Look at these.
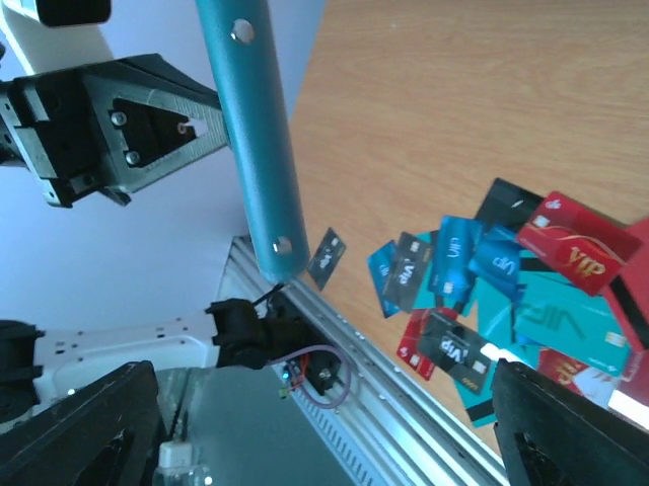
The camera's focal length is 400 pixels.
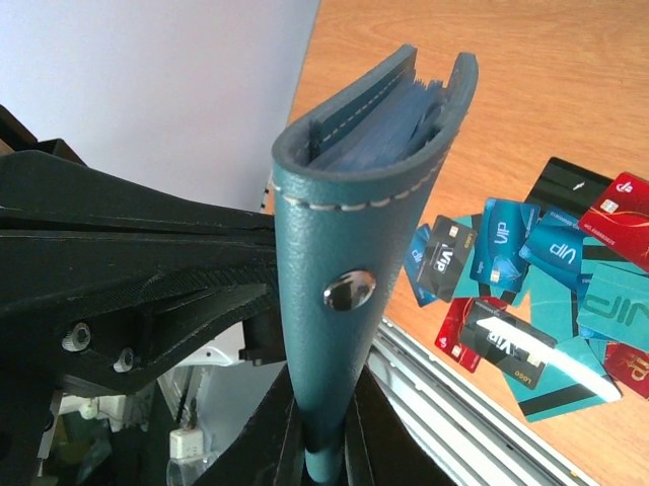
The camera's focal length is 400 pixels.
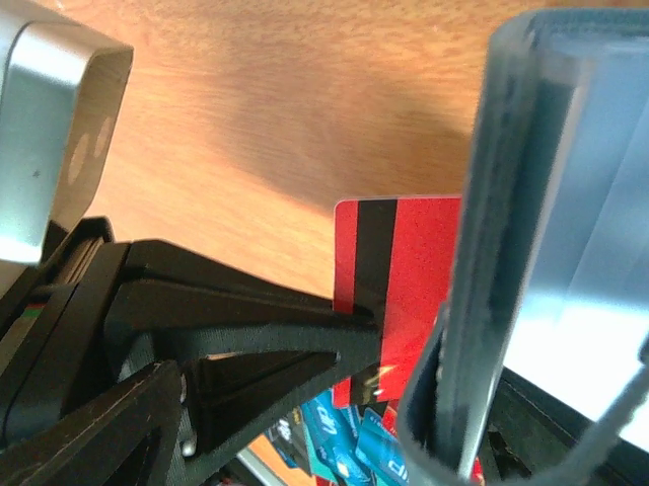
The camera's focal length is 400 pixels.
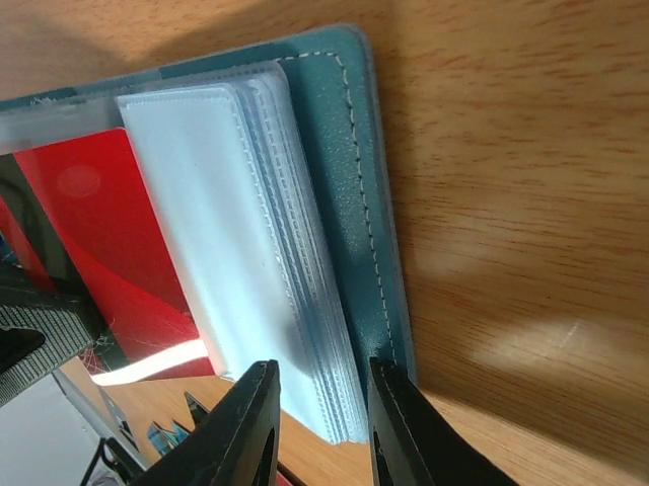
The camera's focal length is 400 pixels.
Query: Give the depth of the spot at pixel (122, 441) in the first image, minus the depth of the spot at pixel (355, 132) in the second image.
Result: 2.3 cm
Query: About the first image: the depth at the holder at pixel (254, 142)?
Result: around 13.1 cm
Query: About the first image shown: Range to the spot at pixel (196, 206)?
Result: around 77.4 cm
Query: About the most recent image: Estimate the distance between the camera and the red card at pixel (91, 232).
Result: around 11.8 cm
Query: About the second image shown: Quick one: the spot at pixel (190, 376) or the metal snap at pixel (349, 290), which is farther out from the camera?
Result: the spot at pixel (190, 376)
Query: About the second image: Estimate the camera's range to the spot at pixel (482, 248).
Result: around 40.7 cm
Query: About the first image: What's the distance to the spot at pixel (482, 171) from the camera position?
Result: around 40.9 cm
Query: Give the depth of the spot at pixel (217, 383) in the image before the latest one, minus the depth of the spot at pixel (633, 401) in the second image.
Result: -17.4 cm
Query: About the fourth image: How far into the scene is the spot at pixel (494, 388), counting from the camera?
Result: around 7.9 cm
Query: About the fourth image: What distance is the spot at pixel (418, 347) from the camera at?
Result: around 8.8 cm
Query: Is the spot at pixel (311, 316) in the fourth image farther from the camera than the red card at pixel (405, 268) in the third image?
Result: no
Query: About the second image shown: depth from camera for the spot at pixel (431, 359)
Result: around 45.0 cm
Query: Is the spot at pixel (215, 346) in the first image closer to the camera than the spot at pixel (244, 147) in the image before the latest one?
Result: no
